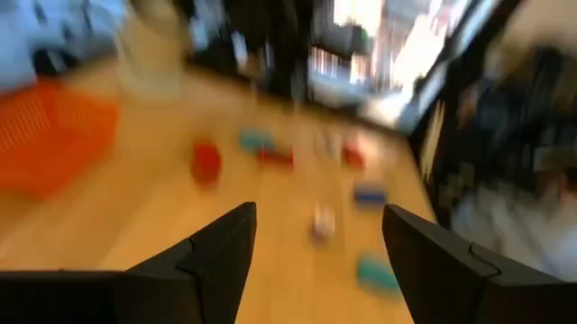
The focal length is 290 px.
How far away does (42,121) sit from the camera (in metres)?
0.404

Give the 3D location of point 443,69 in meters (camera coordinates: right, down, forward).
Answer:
(0.351, -0.221, 0.670)

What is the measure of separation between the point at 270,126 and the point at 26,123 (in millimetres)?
375

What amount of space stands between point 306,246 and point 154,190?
21.9cm

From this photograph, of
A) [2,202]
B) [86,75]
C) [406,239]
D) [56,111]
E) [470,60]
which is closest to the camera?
[406,239]

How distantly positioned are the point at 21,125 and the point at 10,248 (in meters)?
0.178

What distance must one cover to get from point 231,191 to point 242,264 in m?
0.350

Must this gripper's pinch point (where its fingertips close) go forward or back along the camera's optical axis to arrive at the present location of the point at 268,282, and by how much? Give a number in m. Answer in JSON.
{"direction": "forward", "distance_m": 0.234}

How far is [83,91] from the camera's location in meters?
0.492

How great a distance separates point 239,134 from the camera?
54.2 centimetres

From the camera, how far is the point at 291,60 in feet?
2.097

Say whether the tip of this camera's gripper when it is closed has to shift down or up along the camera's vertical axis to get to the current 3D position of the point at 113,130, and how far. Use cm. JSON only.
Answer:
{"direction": "up", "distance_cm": 7.2}

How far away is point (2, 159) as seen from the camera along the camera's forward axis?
0.349m

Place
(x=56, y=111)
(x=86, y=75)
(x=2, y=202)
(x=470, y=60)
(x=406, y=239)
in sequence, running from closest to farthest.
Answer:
(x=406, y=239) < (x=2, y=202) < (x=56, y=111) < (x=86, y=75) < (x=470, y=60)

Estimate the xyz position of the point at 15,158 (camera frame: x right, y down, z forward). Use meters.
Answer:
(-0.339, -0.008, 0.355)

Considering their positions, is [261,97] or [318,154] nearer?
[318,154]

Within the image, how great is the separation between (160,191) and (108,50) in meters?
0.414

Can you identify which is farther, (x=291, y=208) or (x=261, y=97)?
(x=261, y=97)

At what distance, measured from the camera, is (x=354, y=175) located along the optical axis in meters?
0.559

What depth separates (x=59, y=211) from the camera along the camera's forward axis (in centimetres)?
32.7

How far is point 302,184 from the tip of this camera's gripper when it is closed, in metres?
0.382

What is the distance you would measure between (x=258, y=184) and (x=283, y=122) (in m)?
0.204

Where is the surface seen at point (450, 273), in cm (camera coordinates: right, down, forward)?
(3.7, 2.5, 6.7)

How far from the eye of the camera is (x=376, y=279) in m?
0.385

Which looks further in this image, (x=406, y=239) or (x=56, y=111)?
(x=56, y=111)

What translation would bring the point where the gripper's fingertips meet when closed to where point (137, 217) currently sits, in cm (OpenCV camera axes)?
(-19.7, 4.5, 24.3)

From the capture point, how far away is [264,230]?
0.398 metres
